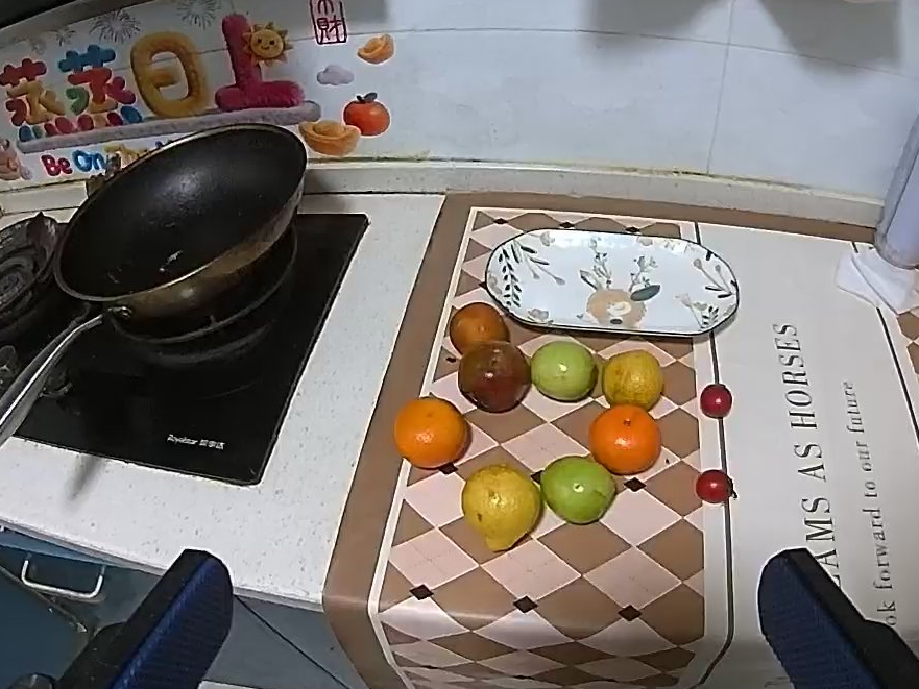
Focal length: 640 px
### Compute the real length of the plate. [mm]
280 millimeters.

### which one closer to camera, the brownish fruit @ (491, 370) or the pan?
The brownish fruit.

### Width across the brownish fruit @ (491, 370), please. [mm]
65 millimeters.

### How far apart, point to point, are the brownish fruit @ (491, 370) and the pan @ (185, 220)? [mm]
451 millimeters.

